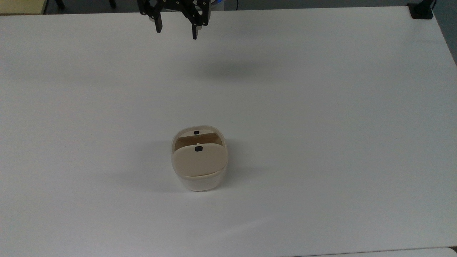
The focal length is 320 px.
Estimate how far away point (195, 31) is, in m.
0.658
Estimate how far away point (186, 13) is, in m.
0.606
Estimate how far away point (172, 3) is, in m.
0.601
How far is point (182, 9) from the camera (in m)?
0.600
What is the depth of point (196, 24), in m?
0.634
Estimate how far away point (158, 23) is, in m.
0.658
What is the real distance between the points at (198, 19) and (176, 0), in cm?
6.1
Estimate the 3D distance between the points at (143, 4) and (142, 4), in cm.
0.1
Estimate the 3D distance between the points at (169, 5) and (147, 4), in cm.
5.8
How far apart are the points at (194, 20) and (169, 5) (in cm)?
5.4
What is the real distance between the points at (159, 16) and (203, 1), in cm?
12.0
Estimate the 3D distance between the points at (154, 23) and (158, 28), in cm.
1.3
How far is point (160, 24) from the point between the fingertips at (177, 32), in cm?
3.7
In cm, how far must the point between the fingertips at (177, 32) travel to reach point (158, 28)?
4.0
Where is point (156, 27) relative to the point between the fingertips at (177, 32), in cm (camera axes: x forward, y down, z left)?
-1.7, -0.5, 4.0
